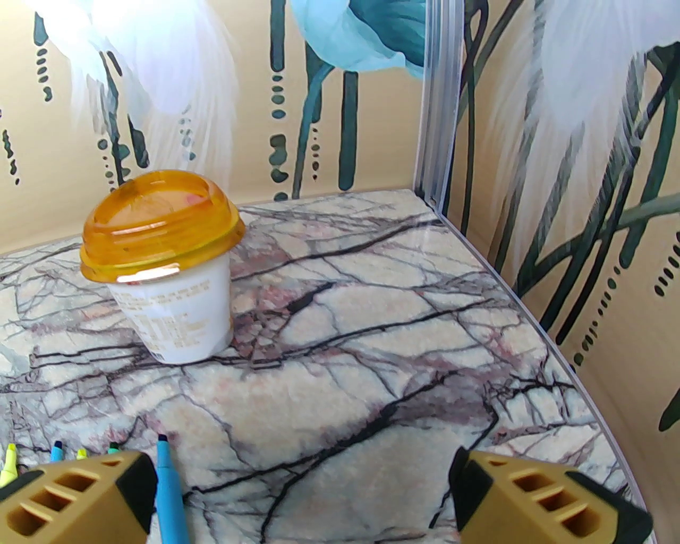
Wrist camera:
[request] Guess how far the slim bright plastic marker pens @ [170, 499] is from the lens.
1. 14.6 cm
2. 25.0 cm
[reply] 1
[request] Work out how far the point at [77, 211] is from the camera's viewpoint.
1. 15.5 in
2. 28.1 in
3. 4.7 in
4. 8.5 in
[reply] 1
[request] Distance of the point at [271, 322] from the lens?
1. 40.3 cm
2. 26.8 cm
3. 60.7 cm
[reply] 2
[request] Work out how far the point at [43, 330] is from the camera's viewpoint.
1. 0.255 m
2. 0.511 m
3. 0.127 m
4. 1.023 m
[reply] 1
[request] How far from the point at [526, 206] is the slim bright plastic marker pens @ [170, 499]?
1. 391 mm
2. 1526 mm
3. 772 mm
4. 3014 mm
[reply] 1
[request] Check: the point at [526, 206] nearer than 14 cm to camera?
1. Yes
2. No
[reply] 2
